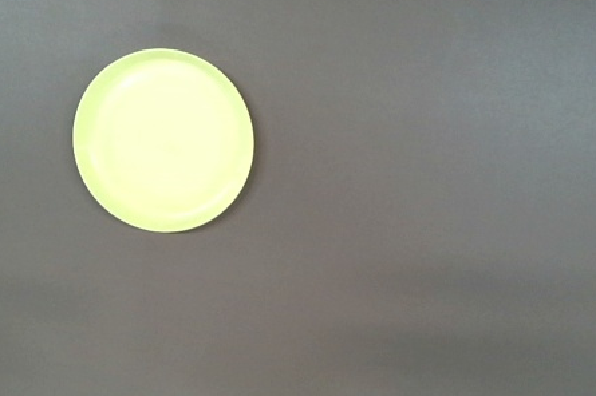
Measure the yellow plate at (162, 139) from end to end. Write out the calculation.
True size: about 18.5 cm
Endpoints: (164, 48), (164, 232)
Size in pixels = 232 - 48 = 184 px
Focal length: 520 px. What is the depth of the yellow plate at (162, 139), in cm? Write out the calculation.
Distance = focal length * true size / size in pixels = 520 * 18.5 / 184 = 52.3 cm
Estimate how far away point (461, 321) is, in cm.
57.3
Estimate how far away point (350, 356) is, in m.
0.585
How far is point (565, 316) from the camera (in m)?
0.568
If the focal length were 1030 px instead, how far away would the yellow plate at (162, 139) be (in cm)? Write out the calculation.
Distance = focal length * true size / size in pixels = 1030 * 18.5 / 184 = 103.6 cm
